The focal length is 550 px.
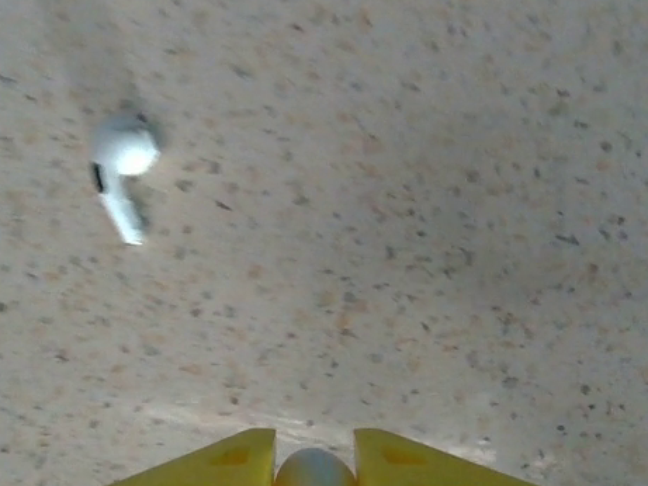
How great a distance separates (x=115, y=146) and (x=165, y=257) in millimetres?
33

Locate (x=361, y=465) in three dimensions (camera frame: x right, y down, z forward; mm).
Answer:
(5, 31, 76)

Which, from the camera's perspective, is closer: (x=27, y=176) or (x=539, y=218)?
(x=539, y=218)

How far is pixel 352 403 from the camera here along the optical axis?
0.15m

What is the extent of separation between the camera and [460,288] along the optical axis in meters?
0.14

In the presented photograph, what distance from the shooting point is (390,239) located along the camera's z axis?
0.456 feet

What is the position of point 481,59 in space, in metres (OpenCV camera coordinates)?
(0.037, -0.043, 0.129)

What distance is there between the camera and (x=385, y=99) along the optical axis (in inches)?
5.29

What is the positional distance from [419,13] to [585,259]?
0.07m

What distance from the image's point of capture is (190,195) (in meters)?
0.15

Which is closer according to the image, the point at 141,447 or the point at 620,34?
the point at 620,34

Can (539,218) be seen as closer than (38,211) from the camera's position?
Yes

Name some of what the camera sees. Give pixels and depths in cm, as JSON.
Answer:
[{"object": "table", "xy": [530, 120], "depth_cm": 13.0}]

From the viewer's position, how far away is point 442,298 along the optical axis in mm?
139

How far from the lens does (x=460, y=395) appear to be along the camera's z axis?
0.14m

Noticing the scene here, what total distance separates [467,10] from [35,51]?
11.3 cm

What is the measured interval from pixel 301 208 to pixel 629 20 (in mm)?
86

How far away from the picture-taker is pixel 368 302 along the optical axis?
0.14m
